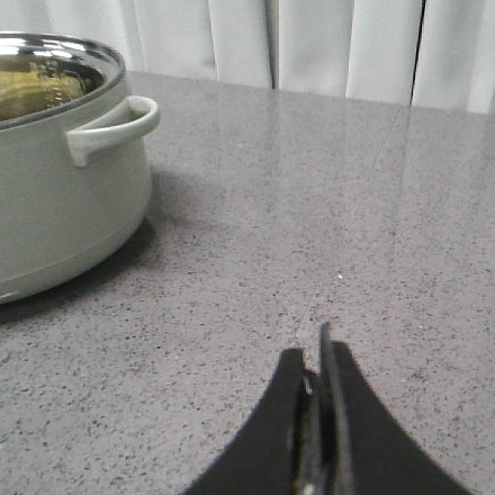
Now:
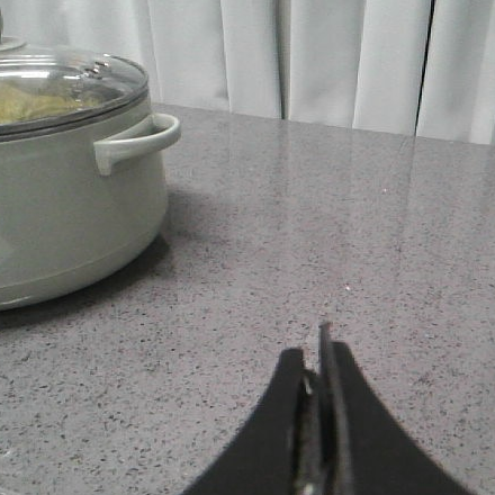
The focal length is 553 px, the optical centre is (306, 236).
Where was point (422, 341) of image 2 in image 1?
[416, 333]
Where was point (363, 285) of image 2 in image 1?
[356, 272]
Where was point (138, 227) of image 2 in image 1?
[121, 217]
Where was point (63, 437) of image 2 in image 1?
[45, 444]
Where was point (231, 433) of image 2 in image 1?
[219, 437]
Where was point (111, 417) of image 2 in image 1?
[95, 422]
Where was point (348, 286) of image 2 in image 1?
[340, 274]
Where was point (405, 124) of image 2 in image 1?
[400, 92]
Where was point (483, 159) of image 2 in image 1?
[480, 130]
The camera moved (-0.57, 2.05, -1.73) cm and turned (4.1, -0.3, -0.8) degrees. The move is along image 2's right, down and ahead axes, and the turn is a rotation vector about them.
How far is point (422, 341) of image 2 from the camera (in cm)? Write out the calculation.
In image 1: (416, 333)
Lens distortion: small
Corrected for the turn = (416, 333) rotated by (-4.1, 0.3, 0.8) degrees = (419, 376)
Shift in y = 376 − 341 = 35 px
Pixels from centre = 376 − 236 = 140 px
Depth = (focal length × move down − pixels from centre × move ahead) / shift = (553 × 2.05 − 140 × (-1.73)) / 35 = (1133.65 − (-242.2)) / 35 = 1375.85 / 35 = 39.3 cm
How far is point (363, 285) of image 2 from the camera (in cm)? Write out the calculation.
In image 1: (356, 272)
Lens distortion: small
Corrected for the turn = (356, 272) rotated by (-4.1, 0.3, 0.8) degrees = (359, 313)
Shift in y = 313 − 285 = 28 px
Pixels from centre = 313 − 236 = 77 px
Depth = (focal length × move down − pixels from centre × move ahead) / shift = (553 × 2.05 − 77 × (-1.73)) / 28 = (1133.65 − (-133.21)) / 28 = 1266.86 / 28 = 45.2 cm
